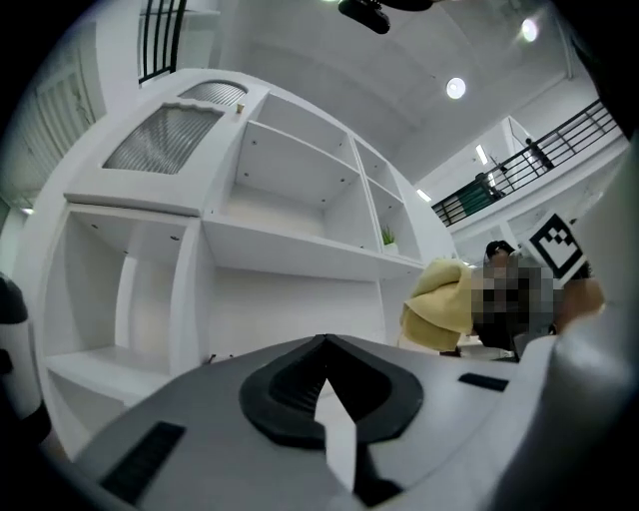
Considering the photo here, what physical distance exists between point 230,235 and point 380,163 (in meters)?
0.859

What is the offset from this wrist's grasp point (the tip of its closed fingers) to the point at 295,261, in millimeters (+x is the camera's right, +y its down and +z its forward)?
(-77, -42, 264)

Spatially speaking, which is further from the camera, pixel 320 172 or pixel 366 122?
pixel 366 122

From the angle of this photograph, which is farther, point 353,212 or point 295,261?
point 353,212

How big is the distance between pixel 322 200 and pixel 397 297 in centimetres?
53.9

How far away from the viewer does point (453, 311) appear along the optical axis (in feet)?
0.439

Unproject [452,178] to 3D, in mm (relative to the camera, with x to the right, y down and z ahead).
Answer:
(3798, -2324, 3266)

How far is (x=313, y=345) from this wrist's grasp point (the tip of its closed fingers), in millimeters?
23

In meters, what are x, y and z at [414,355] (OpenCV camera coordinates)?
(0.050, 0.054, 0.066)

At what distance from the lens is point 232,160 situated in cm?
29.6

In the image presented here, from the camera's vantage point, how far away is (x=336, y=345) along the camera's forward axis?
0.090m

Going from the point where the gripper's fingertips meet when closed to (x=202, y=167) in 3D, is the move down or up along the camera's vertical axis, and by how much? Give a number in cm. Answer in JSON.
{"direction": "up", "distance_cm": 20.4}

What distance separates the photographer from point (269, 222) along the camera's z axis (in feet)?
1.678

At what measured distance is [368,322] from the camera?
0.614 meters

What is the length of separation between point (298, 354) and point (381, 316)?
2.265 feet

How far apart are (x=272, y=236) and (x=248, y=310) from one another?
278mm

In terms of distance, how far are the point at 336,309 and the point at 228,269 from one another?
1.322 ft

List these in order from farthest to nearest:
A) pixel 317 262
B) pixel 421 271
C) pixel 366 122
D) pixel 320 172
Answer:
1. pixel 366 122
2. pixel 421 271
3. pixel 320 172
4. pixel 317 262

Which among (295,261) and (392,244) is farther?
(392,244)

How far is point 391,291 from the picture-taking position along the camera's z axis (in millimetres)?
650

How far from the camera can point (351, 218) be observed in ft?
1.637

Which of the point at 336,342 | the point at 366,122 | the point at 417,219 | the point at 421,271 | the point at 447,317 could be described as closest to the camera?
the point at 336,342

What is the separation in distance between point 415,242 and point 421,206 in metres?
1.325

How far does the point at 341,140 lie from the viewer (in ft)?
2.031

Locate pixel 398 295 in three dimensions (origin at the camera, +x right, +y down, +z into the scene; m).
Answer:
(0.338, 0.170, 0.615)

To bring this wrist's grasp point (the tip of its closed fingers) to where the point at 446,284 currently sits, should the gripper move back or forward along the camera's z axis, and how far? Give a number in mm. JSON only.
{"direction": "forward", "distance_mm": 48}

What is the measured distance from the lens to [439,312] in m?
0.146
